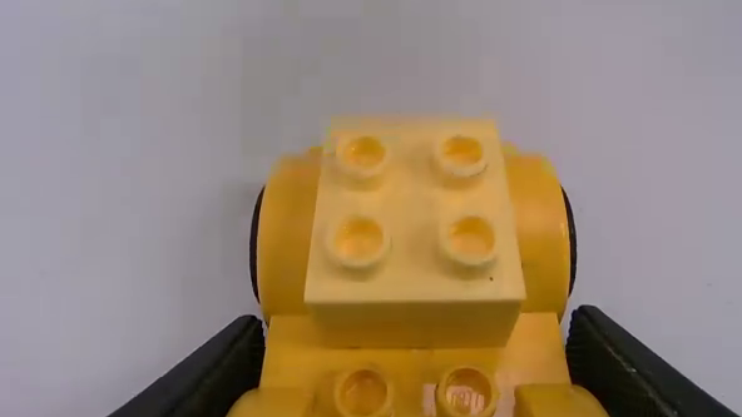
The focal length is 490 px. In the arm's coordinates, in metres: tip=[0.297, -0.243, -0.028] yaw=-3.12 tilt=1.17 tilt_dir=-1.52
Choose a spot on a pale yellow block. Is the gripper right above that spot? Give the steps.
Pale yellow block: pixel (414, 187)
Going straight down, the gripper lands at: (414, 338)
Gap right in the image ≈ 0.001 m
Gap up in the image ≈ 0.015 m
Image right, in the arm's axes = (cos(yaw), sin(yaw)) = (cos(-3.12), sin(-3.12)) = (-1.000, -0.022)
Image up, in the arm's axes = (-sin(yaw), cos(yaw)) = (0.022, -1.000)
Move = gap right × image right + gap up × image up = 0.001 × (-1.000, -0.022) + 0.015 × (0.022, -1.000) = (-0.001, -0.015) m
Goal = tip + move = (0.297, -0.243) + (-0.001, -0.015) = (0.296, -0.258) m
Distance to move = √((-0.001)² + (-0.015)²) = 0.015 m
Lined up (within 0.02 m)? 0.015 < 0.02, so yes
